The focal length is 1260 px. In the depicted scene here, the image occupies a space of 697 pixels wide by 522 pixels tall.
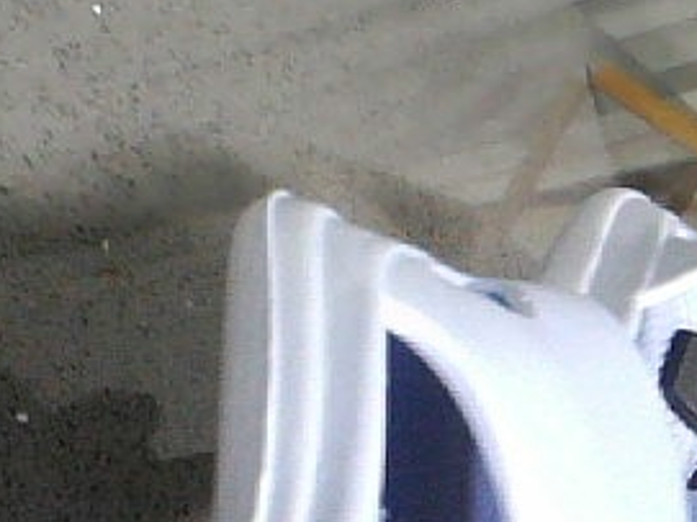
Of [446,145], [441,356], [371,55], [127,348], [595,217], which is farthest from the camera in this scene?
[446,145]

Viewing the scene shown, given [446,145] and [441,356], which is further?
[446,145]

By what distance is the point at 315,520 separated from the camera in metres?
0.109

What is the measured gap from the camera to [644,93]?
0.999 meters

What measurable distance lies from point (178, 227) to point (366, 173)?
6.26 inches

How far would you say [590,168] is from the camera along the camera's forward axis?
2.939 feet

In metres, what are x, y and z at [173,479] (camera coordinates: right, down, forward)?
(-0.051, 0.063, 0.362)

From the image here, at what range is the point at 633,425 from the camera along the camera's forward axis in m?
0.159

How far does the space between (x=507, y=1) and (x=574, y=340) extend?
0.658 metres

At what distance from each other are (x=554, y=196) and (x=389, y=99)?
0.816ft

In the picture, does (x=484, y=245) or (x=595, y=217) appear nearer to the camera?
(x=595, y=217)

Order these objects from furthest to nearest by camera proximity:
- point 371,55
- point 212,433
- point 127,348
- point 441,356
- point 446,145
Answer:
1. point 446,145
2. point 371,55
3. point 212,433
4. point 127,348
5. point 441,356

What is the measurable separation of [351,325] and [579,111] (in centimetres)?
80.4

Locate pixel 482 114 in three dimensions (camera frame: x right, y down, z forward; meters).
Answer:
(0.072, -0.080, 0.699)

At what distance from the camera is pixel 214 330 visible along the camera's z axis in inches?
15.75

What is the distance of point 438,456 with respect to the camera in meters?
0.151

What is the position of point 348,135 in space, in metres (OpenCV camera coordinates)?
(0.000, -0.052, 0.529)

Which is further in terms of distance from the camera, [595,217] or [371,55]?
[371,55]

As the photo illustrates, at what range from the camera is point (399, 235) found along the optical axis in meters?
0.561

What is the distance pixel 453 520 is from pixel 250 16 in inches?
13.50

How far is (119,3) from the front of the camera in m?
0.388

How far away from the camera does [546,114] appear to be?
2.687 ft

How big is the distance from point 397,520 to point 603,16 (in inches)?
35.09
